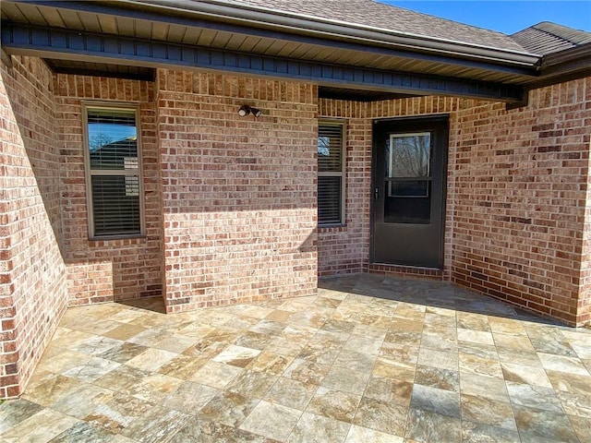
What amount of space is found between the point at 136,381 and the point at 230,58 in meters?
2.81

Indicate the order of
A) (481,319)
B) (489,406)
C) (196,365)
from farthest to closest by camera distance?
(481,319) > (196,365) > (489,406)

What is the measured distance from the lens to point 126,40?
9.25 feet

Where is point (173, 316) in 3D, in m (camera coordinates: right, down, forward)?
(-1.42, 1.10, 4.07)

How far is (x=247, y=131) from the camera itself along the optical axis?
4305mm

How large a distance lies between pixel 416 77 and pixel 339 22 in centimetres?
130

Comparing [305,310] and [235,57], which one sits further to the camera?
[305,310]

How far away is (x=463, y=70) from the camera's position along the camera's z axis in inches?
146

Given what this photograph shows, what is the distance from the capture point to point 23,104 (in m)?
3.03

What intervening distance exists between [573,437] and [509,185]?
3.08m

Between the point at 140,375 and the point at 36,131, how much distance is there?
8.15 feet

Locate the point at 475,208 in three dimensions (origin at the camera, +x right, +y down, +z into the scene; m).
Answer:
(2.53, -0.19, 4.95)

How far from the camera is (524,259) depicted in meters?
4.33

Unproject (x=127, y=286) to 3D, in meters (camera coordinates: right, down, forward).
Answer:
(-2.20, 0.85, 4.61)

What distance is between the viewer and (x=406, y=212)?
5609mm

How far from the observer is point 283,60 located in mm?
3318

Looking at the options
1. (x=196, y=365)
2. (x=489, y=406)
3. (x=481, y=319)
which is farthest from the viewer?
(x=481, y=319)

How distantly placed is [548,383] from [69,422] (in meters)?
3.47

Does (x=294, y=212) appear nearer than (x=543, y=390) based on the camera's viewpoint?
No

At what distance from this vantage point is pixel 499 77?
12.9ft

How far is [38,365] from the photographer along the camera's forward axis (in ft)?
9.78

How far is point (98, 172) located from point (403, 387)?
13.6 ft

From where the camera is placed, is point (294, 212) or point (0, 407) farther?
point (294, 212)
